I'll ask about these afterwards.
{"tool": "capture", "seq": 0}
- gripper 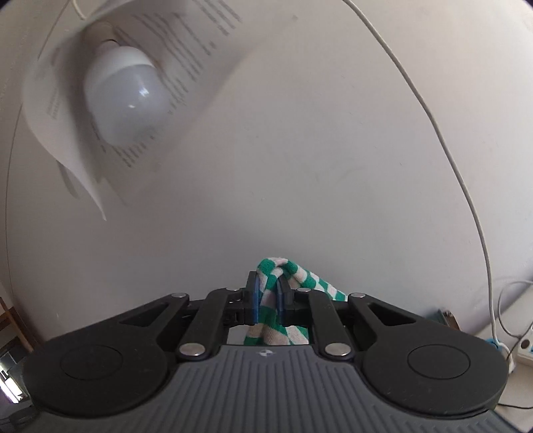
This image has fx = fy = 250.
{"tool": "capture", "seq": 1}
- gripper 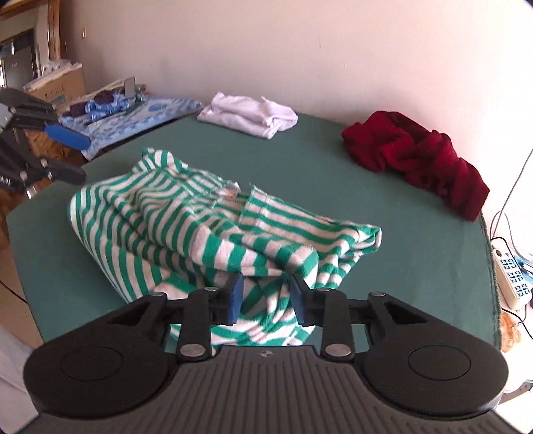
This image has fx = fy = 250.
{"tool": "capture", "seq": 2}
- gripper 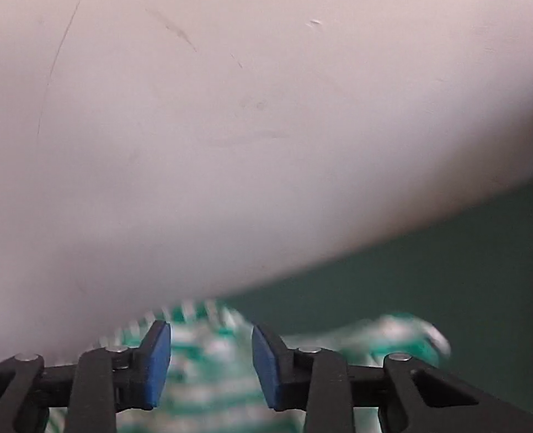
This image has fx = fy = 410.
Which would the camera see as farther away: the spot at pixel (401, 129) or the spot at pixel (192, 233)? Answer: spot at pixel (192, 233)
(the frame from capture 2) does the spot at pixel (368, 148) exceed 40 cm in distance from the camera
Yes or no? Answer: no
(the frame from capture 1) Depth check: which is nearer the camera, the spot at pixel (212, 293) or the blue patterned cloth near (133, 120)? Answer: spot at pixel (212, 293)
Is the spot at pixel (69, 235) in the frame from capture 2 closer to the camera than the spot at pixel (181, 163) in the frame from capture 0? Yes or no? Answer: yes
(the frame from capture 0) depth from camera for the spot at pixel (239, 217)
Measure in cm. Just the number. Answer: 46.7
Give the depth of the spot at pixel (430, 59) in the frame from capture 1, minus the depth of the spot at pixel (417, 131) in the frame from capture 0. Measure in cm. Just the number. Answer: 8.0
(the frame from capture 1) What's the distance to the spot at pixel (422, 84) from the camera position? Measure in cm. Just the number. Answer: 48.8
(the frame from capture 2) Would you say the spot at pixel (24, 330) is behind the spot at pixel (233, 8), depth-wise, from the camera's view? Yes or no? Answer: yes
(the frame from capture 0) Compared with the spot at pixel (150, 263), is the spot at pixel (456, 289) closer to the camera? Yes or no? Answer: yes
